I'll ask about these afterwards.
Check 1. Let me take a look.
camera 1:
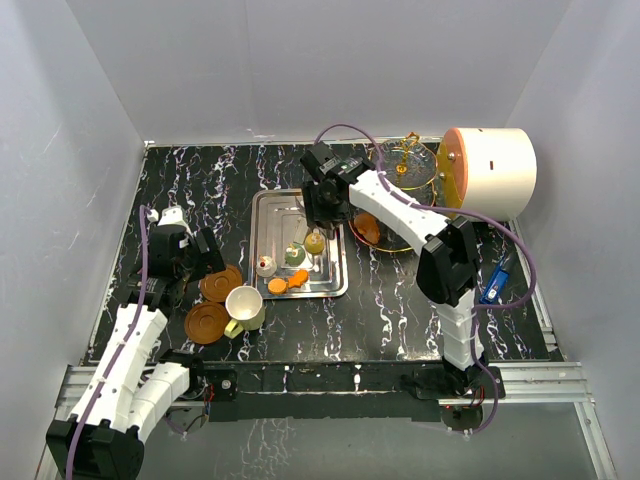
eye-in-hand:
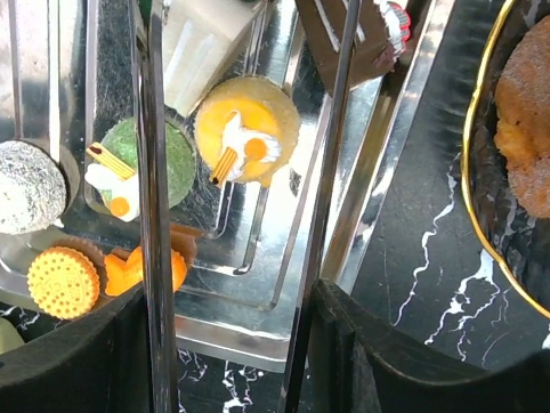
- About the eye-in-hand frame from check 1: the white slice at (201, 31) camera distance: 19.0 cm.
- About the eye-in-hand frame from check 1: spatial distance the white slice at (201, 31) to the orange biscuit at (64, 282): 18.8 cm.
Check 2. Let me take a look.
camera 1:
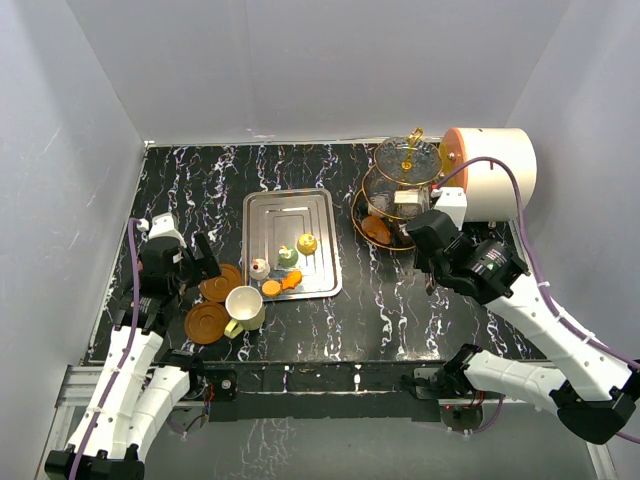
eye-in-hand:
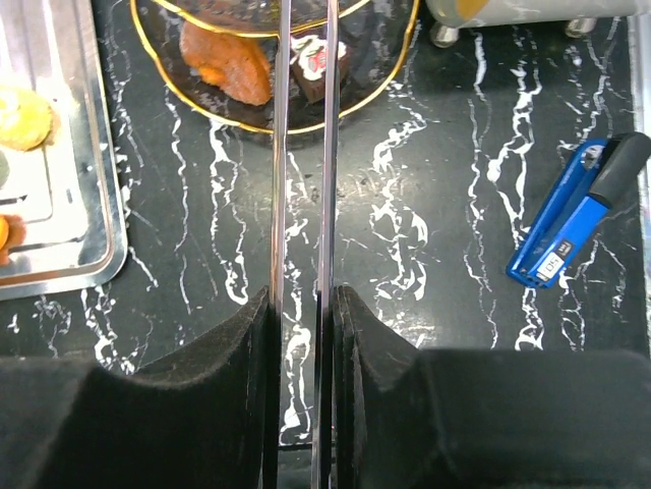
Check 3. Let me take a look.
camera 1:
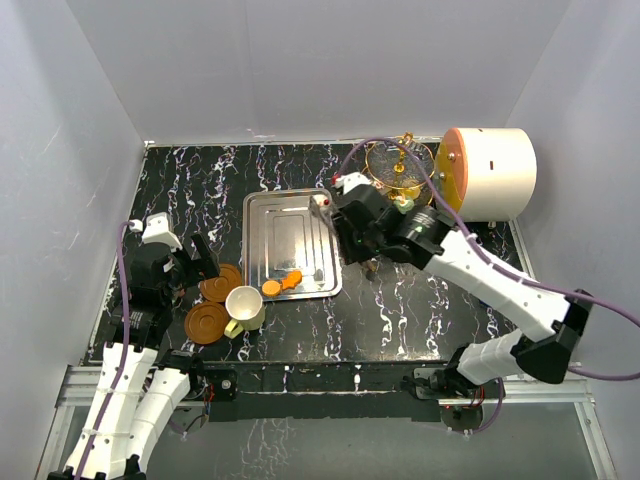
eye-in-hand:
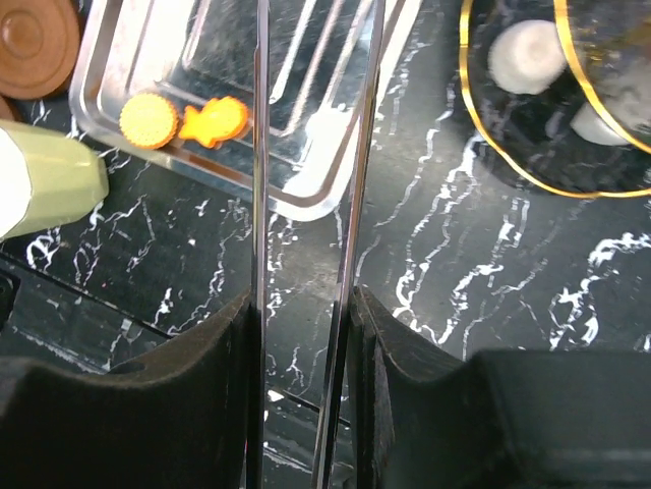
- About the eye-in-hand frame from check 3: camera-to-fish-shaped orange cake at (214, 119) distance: 34.1 cm.
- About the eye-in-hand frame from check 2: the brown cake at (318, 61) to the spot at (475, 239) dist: 21.3 cm.
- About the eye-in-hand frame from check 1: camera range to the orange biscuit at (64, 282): 28.4 cm.
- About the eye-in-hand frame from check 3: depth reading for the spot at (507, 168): 35.3 cm.
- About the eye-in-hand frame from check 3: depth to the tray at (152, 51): 35.2 cm.
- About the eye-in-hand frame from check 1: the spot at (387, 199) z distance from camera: 25.8 cm.
